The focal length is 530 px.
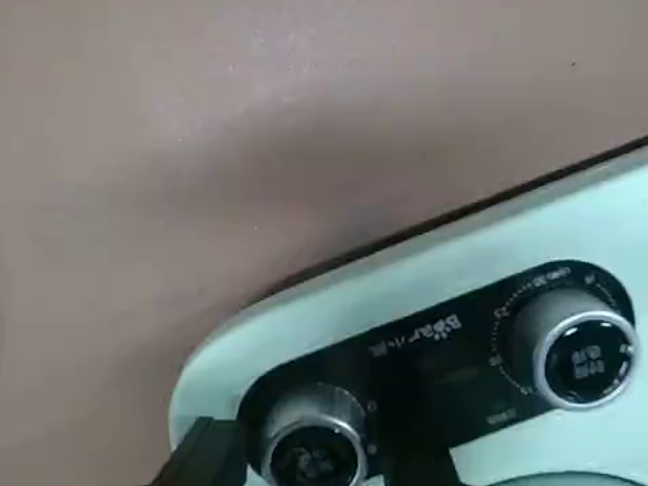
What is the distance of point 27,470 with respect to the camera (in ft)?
0.769

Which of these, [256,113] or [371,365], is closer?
[371,365]

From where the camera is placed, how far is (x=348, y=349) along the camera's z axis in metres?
0.165

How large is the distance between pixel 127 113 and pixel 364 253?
10.6 cm

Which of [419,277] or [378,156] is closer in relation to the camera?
[419,277]

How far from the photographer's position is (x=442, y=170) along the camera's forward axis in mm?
208

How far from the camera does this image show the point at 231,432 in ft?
0.442

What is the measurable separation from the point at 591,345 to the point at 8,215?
0.214 meters

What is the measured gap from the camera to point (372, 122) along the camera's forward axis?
205 millimetres

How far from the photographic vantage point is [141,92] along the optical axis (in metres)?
0.203

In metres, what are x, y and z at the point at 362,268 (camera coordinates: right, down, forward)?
(0.012, 0.008, 0.169)

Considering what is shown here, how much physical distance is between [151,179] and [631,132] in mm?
190

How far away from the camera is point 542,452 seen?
17.3 cm

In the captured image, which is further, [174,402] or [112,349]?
[112,349]

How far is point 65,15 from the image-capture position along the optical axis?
19.8 centimetres

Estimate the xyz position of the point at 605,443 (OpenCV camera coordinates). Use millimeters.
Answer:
(98, 69, 173)

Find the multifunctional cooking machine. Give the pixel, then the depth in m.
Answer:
(482, 349), 0.164 m

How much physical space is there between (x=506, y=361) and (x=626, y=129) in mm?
111
